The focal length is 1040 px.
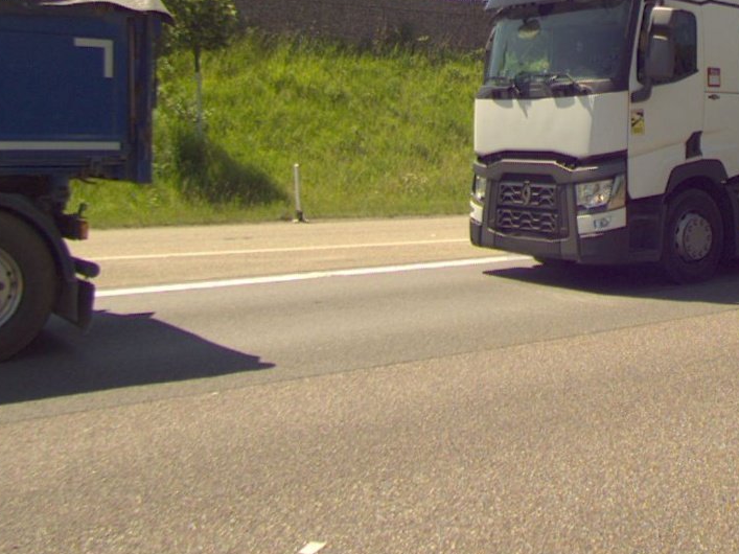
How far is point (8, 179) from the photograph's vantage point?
7.53 m

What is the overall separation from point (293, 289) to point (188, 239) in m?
5.91

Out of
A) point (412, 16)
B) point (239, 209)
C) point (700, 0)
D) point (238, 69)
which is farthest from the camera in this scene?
point (412, 16)

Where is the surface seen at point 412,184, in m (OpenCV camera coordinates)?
(1.03, -2.10, 24.81)

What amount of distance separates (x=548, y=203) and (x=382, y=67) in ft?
63.6

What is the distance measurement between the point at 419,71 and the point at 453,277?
19.3 m

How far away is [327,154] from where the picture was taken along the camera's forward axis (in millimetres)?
25488

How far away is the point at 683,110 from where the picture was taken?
1016 cm

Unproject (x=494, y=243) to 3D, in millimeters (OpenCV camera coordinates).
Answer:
(1362, -345, 11302)

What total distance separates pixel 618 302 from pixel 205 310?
3.60 meters

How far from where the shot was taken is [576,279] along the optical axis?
1078 centimetres

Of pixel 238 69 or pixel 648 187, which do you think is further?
pixel 238 69

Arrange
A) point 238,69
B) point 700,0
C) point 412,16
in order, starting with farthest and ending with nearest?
1. point 412,16
2. point 238,69
3. point 700,0

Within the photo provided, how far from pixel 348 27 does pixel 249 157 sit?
23.6 feet

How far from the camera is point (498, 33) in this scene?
11.6 m

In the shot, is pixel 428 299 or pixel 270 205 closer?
pixel 428 299

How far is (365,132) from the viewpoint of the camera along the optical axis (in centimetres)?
2674

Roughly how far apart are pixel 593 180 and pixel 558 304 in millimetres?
1501

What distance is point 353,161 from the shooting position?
83.8 ft

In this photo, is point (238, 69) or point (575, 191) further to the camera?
point (238, 69)

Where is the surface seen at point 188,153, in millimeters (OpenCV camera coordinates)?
(-3926, -2669, 23720)

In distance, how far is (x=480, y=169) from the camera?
11.5m

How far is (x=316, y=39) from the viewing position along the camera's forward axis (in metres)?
29.4
